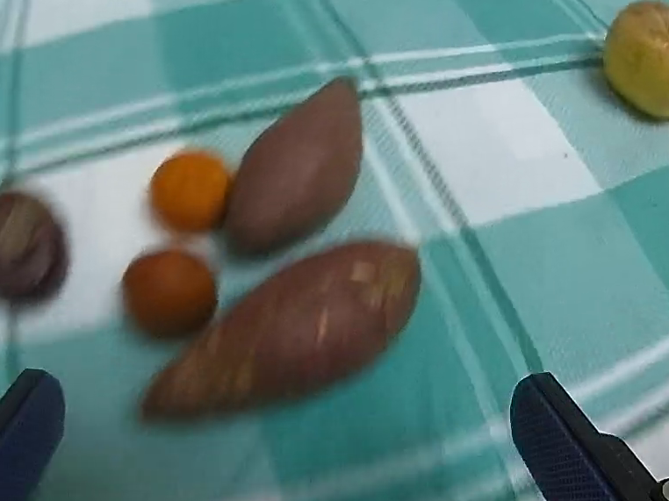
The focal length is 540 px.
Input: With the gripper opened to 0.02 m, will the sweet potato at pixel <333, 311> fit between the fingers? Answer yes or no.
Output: No.
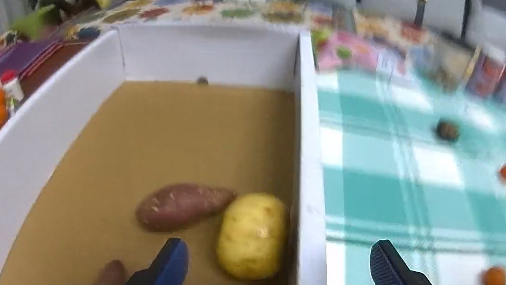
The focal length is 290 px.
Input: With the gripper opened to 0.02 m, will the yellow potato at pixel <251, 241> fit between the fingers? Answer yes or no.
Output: No.
